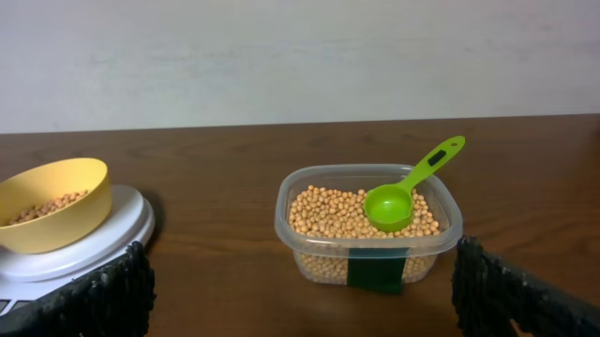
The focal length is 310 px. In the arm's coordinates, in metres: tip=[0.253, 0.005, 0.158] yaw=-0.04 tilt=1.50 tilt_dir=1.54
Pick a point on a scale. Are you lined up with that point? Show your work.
Scale: at (36, 272)
Spot straight below the gripper: below the picture
Gap right in the picture ≈ -0.249 m
Gap up in the picture ≈ 0.125 m
Picture right, in the arm's axes = (cos(yaw), sin(yaw)) = (cos(-0.04), sin(-0.04)) = (0.999, -0.040)
Picture up, in the arm's axes = (-sin(yaw), cos(yaw)) = (0.040, 0.999)
Move = gap right * picture right + gap up * picture up = -0.249 * (0.999, -0.040) + 0.125 * (0.040, 0.999) = (-0.244, 0.135) m
Target = tip + move = (0.253, 0.005) + (-0.244, 0.135) = (0.009, 0.140) m
Distance to move = sqrt((-0.244)^2 + 0.135^2) = 0.279 m
Lined up (within 0.02 m)? 0.279 >= 0.02, so no
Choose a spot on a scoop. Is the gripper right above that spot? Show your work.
Scoop: at (388, 202)
Spot straight below the gripper: below the picture
Gap right in the picture ≈ 0.077 m
Gap up in the picture ≈ 0.172 m
Picture right, in the arm's axes = (cos(yaw), sin(yaw)) = (cos(-0.04), sin(-0.04)) = (0.999, -0.040)
Picture up, in the arm's axes = (-sin(yaw), cos(yaw)) = (0.040, 0.999)
Move = gap right * picture right + gap up * picture up = 0.077 * (0.999, -0.040) + 0.172 * (0.040, 0.999) = (0.084, 0.169) m
Target = tip + move = (0.253, 0.005) + (0.084, 0.169) = (0.337, 0.174) m
Distance to move = sqrt(0.084^2 + 0.169^2) = 0.189 m
Lined up (within 0.02 m)? 0.189 >= 0.02, so no
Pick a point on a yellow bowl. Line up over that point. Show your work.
Yellow bowl: at (69, 176)
Spot straight below the gripper: below the picture
Gap right in the picture ≈ -0.275 m
Gap up in the picture ≈ 0.232 m
Picture right, in the arm's axes = (cos(yaw), sin(yaw)) = (cos(-0.04), sin(-0.04)) = (0.999, -0.040)
Picture up, in the arm's axes = (-sin(yaw), cos(yaw)) = (0.040, 0.999)
Move = gap right * picture right + gap up * picture up = -0.275 * (0.999, -0.040) + 0.232 * (0.040, 0.999) = (-0.265, 0.243) m
Target = tip + move = (0.253, 0.005) + (-0.265, 0.243) = (-0.012, 0.248) m
Distance to move = sqrt((-0.265)^2 + 0.243^2) = 0.360 m
Already lined up (within 0.02 m)? 0.360 >= 0.02, so no
